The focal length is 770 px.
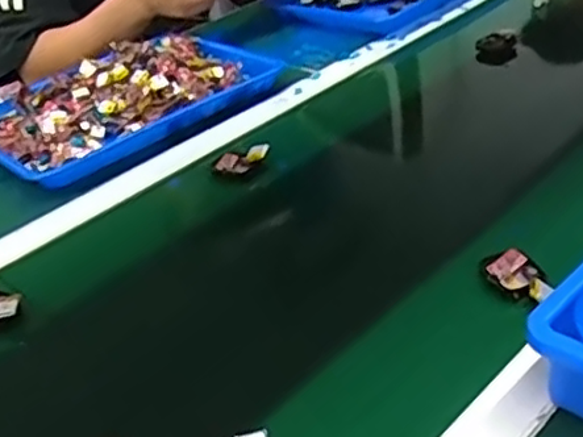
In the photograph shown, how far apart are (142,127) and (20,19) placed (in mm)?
407

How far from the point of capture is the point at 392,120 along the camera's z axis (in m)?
2.58

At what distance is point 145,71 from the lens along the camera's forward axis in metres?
0.90

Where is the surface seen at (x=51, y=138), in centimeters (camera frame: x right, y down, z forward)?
(-25.1, -8.4, 81.8)

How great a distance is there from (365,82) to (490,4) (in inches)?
56.24

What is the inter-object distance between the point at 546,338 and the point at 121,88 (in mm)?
617

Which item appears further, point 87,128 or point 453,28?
point 453,28

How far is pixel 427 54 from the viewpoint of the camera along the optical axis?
94.11 inches

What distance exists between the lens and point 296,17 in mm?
1062

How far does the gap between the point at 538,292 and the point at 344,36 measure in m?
0.56

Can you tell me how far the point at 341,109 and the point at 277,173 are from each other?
192.7cm

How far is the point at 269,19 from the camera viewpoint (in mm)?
1085

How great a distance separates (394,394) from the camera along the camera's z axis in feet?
2.04

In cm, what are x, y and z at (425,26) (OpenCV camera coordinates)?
(17.3, -24.7, 99.5)

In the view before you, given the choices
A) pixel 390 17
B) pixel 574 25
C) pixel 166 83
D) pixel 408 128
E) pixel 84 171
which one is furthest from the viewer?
pixel 408 128

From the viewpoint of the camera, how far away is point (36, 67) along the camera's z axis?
110.8cm

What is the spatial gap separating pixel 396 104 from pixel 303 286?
2.292ft

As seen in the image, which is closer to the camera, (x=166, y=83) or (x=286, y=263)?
(x=166, y=83)

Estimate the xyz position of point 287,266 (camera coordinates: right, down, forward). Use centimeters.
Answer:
(-1.3, 16.5, 266.3)

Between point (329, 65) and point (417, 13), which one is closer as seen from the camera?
point (329, 65)

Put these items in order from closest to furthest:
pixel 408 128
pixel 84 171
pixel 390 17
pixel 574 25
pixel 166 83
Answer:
pixel 84 171 → pixel 166 83 → pixel 390 17 → pixel 574 25 → pixel 408 128

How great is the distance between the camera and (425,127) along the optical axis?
8.280 ft

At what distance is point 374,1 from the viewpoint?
1.10 metres
